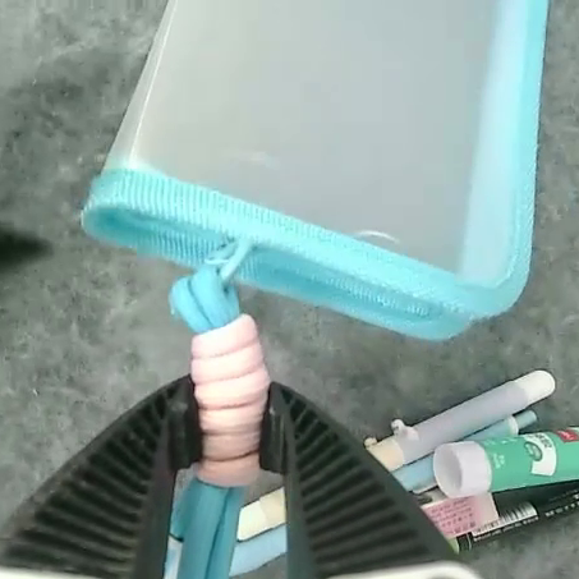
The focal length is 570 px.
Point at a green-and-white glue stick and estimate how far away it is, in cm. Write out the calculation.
Position in the image: (468, 467)
Edges: (532, 434), (538, 485)
Size in pixels = √((538 − 532)² + (485 − 434)²) = 51 px
True size ≈ 1.9 cm
Distance from the camera = focal length × true size / size in pixels = 570 × 1.9 / 51 = 21.2 cm
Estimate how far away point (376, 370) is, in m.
0.236
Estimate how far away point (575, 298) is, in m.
0.250
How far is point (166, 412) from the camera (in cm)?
12.0
